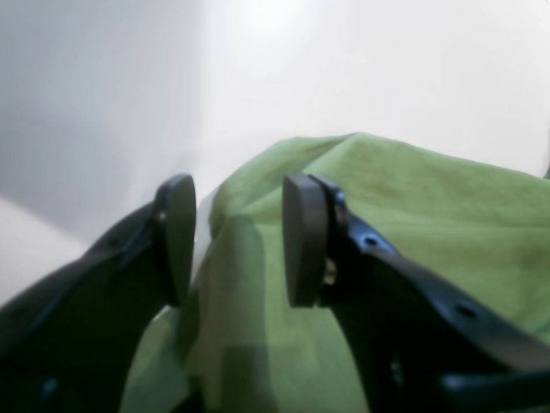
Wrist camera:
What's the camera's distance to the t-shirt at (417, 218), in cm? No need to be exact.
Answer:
21 cm
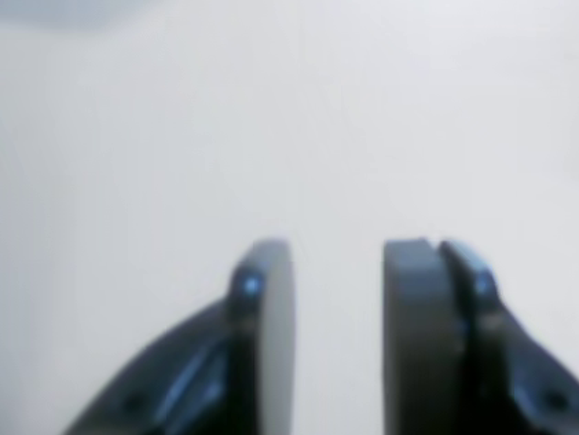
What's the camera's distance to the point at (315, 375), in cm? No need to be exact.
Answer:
23 cm
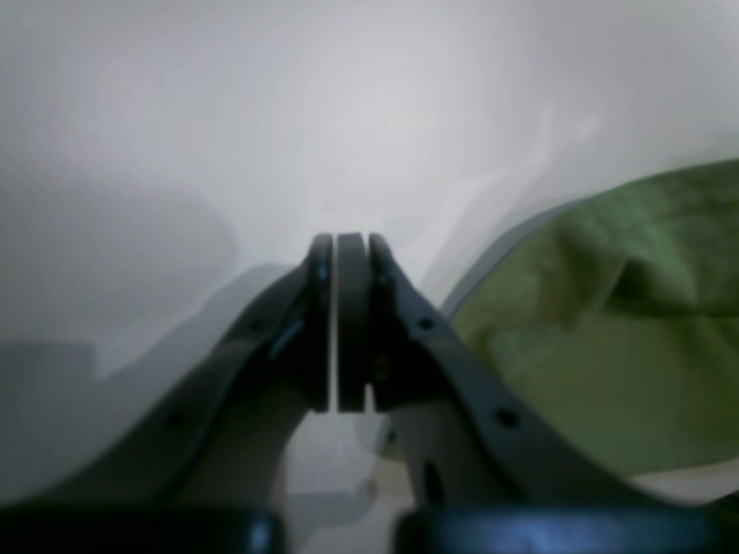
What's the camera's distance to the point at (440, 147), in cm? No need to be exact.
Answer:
16 cm
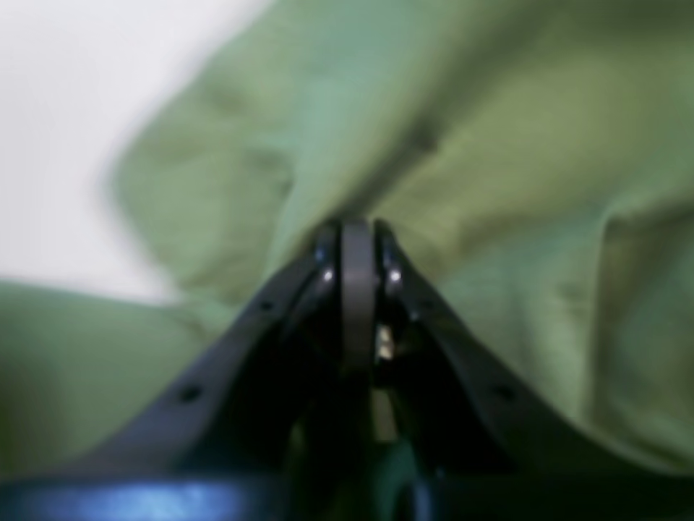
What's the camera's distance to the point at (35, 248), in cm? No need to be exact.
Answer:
12 cm
